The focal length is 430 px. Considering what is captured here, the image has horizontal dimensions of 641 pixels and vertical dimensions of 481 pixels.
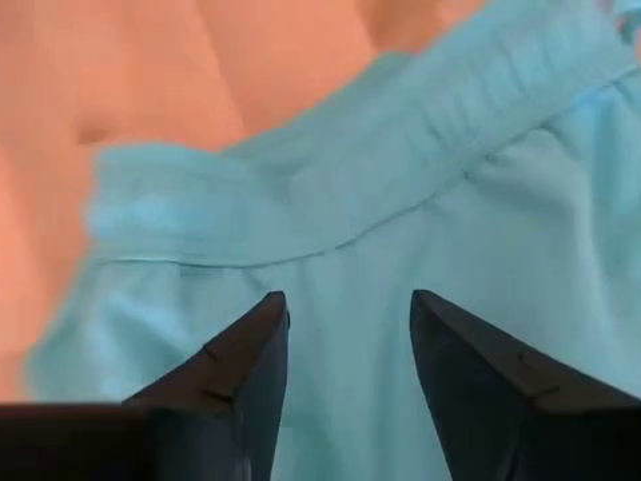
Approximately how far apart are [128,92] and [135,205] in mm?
76

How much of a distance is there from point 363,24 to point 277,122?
82mm

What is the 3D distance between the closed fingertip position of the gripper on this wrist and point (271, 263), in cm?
13.2

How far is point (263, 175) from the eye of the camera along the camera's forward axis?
241 mm

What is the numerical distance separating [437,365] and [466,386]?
0.013 m

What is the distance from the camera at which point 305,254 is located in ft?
0.777

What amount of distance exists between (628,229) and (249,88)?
23.1 cm

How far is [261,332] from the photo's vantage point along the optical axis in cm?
7.9

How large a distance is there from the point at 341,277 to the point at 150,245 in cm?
10.4

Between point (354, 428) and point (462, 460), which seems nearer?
point (462, 460)

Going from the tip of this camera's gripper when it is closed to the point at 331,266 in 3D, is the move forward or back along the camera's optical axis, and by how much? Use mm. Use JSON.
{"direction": "forward", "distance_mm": 128}

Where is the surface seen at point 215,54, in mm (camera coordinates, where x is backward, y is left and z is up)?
(-261, 64, 113)

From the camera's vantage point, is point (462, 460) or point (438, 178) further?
point (438, 178)

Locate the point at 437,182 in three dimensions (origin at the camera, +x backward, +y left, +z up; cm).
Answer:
(-24.1, -6.5, 3.2)

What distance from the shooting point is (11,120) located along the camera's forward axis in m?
0.251

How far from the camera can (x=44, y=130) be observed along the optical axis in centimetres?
25.2

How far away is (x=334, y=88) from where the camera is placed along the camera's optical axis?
0.866 ft

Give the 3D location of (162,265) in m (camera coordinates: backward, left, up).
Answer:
(-0.234, 0.086, -0.013)

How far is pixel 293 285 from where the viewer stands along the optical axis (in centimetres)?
23.5

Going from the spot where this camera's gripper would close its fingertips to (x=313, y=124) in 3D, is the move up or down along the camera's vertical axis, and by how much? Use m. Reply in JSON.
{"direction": "up", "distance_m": 0.085}

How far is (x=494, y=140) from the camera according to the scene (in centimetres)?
24.0

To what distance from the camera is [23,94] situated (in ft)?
0.829

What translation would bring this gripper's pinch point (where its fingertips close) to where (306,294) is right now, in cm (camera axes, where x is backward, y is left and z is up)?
(-12.5, 1.6, -1.1)

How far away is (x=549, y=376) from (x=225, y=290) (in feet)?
0.627
